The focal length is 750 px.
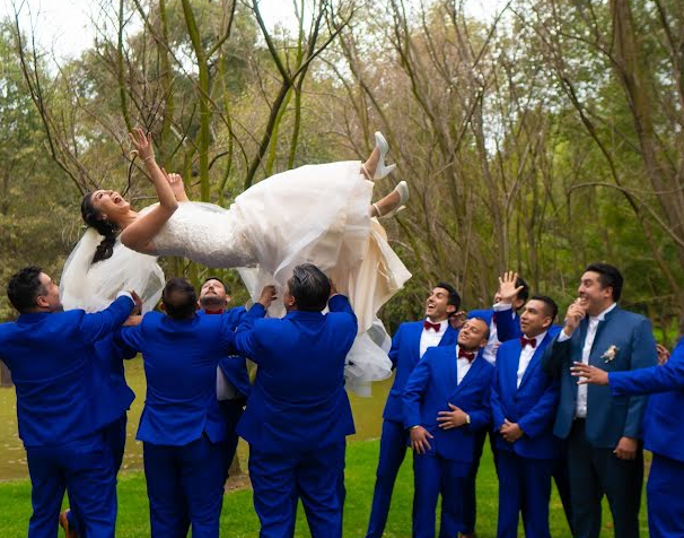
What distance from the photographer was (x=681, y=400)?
375 cm

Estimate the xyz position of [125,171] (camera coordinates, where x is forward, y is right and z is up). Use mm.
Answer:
(13181, -3783, 1706)

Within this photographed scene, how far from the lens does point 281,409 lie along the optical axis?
3813mm

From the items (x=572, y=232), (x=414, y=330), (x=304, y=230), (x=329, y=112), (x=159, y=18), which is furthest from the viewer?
(x=572, y=232)

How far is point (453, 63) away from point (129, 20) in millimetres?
3916

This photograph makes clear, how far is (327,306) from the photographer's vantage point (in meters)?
4.14

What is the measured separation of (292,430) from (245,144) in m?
6.91

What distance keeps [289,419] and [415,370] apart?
48.7 inches

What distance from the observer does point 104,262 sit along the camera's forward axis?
13.7ft

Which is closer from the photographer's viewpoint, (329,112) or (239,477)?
(239,477)

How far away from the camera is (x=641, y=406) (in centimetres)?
398

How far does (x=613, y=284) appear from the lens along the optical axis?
420cm

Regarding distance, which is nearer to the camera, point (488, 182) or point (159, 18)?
point (159, 18)

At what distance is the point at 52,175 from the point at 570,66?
15404mm

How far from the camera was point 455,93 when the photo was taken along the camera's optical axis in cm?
844

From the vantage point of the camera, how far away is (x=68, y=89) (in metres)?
6.96

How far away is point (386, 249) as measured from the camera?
158 inches

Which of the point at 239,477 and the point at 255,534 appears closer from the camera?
the point at 255,534

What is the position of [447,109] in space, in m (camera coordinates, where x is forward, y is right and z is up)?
(8.39, 1.18, 1.78)

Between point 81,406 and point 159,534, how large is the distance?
832 mm

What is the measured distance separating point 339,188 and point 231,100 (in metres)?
11.5

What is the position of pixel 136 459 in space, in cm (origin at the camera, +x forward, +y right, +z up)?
(867, -240, -222)

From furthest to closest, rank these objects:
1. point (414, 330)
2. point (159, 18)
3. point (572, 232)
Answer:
point (572, 232) > point (159, 18) > point (414, 330)
